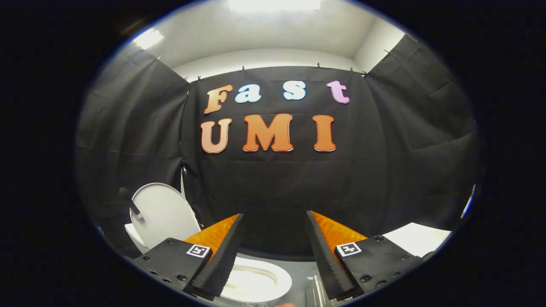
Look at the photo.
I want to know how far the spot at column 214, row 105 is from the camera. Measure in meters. 1.218
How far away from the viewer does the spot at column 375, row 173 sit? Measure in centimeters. 94.7
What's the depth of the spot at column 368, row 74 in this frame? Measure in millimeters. 1040
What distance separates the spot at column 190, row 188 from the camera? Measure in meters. 1.239
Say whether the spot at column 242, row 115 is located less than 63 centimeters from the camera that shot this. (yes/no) no
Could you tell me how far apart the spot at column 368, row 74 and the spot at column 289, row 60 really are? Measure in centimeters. 94.6
